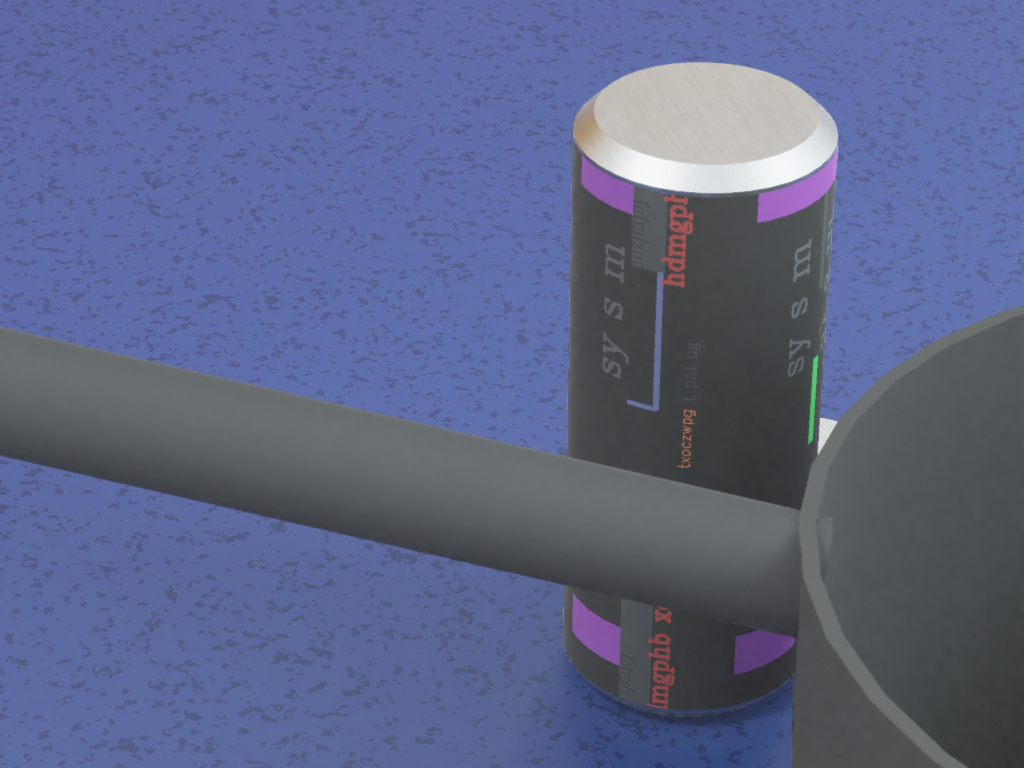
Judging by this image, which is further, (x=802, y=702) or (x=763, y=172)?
(x=763, y=172)

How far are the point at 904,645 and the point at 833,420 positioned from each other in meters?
0.168

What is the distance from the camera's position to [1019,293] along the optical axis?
0.877 m

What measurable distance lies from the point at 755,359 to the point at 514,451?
104 millimetres

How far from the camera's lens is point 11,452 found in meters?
0.580

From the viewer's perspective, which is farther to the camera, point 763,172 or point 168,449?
point 763,172

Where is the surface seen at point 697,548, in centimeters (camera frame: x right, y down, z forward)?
(3.2, 2.8, 57.5)

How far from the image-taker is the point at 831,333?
85.9 centimetres

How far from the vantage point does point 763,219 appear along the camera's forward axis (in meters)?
0.655

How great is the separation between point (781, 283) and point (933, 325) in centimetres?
20.5

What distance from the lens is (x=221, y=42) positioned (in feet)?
3.283

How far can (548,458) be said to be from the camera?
581 millimetres

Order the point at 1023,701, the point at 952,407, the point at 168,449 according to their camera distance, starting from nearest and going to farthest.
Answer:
the point at 168,449 < the point at 952,407 < the point at 1023,701

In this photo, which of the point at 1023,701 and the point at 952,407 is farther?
the point at 1023,701

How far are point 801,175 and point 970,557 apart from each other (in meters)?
0.082

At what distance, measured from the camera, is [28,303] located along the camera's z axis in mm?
869

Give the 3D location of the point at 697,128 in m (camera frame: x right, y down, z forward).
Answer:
(0.037, -0.051, 0.664)

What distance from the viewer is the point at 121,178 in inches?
36.50

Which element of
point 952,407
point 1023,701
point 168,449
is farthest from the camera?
point 1023,701

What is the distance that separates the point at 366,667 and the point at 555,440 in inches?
4.02

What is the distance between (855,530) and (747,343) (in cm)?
6.1

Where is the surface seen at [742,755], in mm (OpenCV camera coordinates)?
(49, 79, 710)

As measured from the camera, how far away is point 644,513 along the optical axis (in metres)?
0.576
